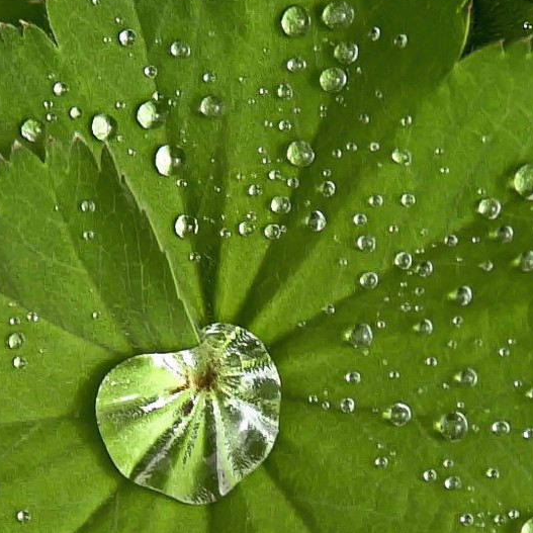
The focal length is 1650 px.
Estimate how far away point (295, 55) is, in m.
0.122
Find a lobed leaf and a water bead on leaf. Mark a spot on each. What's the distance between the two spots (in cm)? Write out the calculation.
Lobed leaf: at (353, 472), depth ≈ 12.2 cm
Water bead on leaf: at (193, 415), depth ≈ 11.9 cm
Difference across the image ≈ 1.3 cm
Depth difference = 12.2 − 11.9 = 0.3 cm
Distance = √(difference across the image² + depth difference²) = √(1.3² + 0.3²) = 1.3 cm
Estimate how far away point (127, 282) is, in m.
0.120
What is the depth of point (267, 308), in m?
0.124
